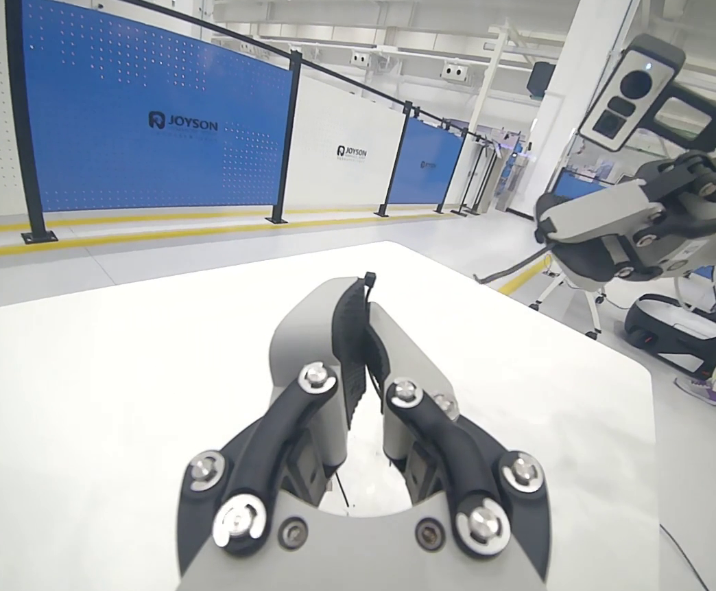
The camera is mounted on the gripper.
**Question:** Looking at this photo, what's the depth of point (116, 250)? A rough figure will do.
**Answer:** 5 feet.

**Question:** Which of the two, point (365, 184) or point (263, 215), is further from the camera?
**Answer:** Point (365, 184).

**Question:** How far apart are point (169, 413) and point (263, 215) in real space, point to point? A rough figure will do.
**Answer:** 8 feet.

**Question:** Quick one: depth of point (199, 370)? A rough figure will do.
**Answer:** 1 foot.

